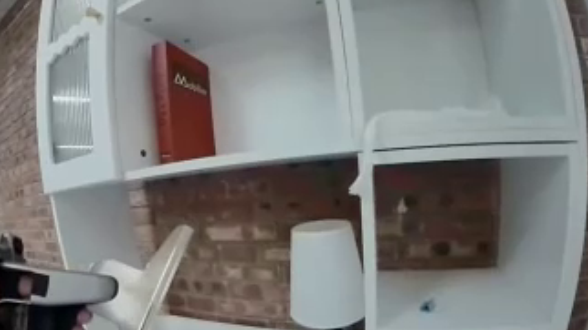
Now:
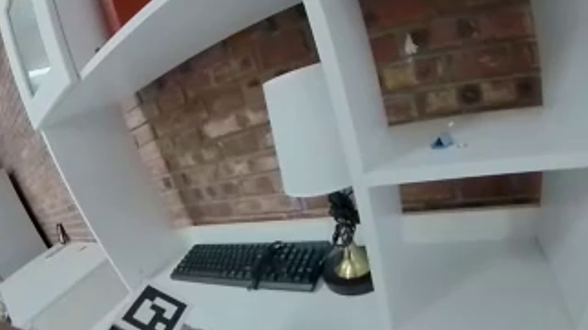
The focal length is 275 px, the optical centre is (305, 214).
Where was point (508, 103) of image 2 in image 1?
[469, 260]
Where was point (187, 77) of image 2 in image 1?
[202, 182]
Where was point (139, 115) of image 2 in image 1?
[142, 197]
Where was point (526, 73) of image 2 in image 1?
[487, 238]
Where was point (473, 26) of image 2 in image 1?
[453, 198]
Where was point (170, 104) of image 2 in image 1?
[178, 199]
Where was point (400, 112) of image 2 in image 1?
[385, 255]
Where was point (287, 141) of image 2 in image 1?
[307, 282]
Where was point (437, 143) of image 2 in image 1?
[425, 306]
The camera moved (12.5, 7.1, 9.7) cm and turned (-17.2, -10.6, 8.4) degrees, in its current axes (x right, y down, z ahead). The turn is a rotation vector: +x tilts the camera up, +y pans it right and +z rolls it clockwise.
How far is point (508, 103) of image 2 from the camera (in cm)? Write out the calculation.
Same point in image 1: (469, 260)
Lens distortion: too large to triangulate
Depth ≈ 41.2 cm
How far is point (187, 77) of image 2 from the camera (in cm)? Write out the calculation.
Same point in image 1: (202, 182)
Lens distortion: too large to triangulate
Depth ≈ 63.8 cm
